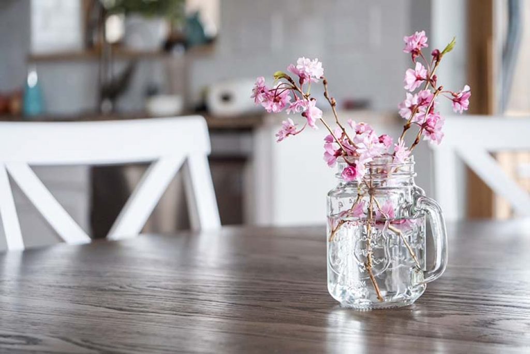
**Is the wooden shelf near (115, 54) nearer to the point the photo was taken from than the brown twig near (369, 248)?**
no

**Depth to the glass mason jar, please. Report lengths in m.**
1.08 m

**Tell me if the jar handle is nearer to the camera than 3 m.**
yes

**What depth would a depth sensor at the camera report for the teal bottle in m?**
3.67 m

